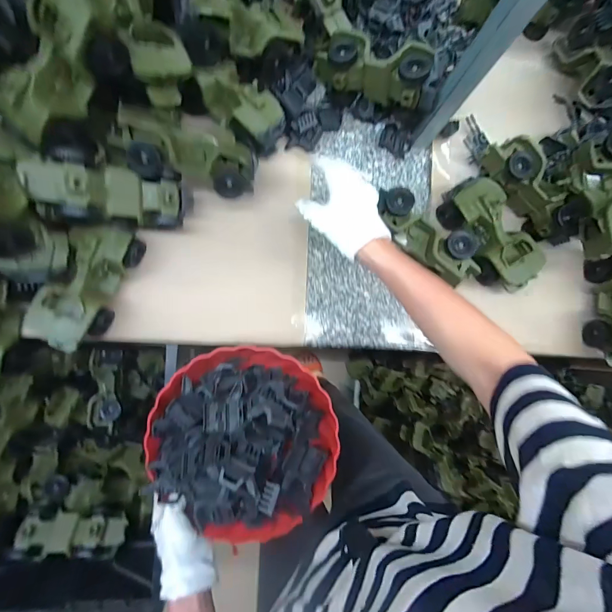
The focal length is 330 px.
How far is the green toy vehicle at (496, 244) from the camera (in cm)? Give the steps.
Endpoints: (457, 184), (523, 286)
Actual span ≈ 19.7 cm
Apparent span = √((523 - 457)² + (286 - 184)²) = 121 px
Depth = focal length · actual span / apparent span = 330 · 19.7 / 121 = 53.7 cm
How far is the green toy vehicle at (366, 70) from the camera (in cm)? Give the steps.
Endpoints: (315, 56), (429, 75)
Actual span ≈ 18.2 cm
Apparent span = √((429 - 315)² + (75 - 56)²) = 116 px
Depth = focal length · actual span / apparent span = 330 · 18.2 / 116 = 51.8 cm
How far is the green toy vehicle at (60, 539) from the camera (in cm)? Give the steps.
Endpoints: (14, 536), (125, 533)
Actual span ≈ 21.0 cm
Apparent span = √((125 - 14)² + (536 - 533)²) = 111 px
Depth = focal length · actual span / apparent span = 330 · 21.0 / 111 = 62.4 cm
